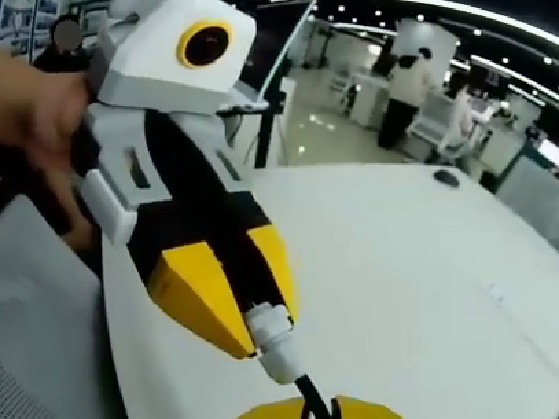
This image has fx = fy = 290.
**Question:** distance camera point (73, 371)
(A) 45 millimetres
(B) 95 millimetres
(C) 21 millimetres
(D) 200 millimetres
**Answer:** D

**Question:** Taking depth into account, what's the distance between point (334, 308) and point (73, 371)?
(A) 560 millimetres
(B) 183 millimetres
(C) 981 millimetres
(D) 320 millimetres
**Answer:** D

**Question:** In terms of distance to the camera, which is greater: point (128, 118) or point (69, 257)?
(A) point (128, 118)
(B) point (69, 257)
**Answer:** B

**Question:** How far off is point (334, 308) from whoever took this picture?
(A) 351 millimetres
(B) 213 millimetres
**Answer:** A

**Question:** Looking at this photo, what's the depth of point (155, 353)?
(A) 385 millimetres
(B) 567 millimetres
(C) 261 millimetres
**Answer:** C

